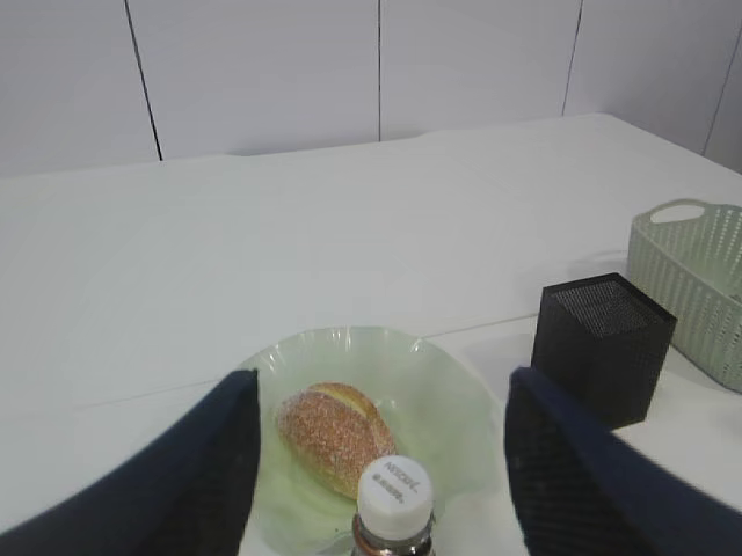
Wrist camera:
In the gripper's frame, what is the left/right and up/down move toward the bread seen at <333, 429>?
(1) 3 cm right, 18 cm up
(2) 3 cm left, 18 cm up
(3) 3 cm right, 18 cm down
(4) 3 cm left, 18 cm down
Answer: 4
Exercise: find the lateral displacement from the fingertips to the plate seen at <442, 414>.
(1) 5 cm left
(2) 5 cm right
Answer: 2
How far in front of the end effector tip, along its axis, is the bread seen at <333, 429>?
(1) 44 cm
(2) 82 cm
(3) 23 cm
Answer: 3
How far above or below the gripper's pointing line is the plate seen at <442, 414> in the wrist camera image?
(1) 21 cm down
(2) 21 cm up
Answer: 1
